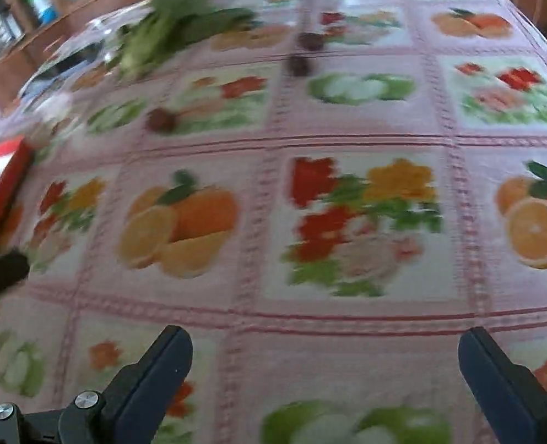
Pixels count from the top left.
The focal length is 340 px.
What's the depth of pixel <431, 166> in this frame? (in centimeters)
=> Approximately 18.9 cm
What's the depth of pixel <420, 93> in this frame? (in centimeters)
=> Approximately 22.7 cm
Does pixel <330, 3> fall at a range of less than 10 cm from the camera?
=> No
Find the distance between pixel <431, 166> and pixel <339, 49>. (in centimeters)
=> Approximately 16.6 cm
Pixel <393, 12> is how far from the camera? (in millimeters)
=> Approximately 312 mm
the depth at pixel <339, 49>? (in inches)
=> Approximately 11.3 in
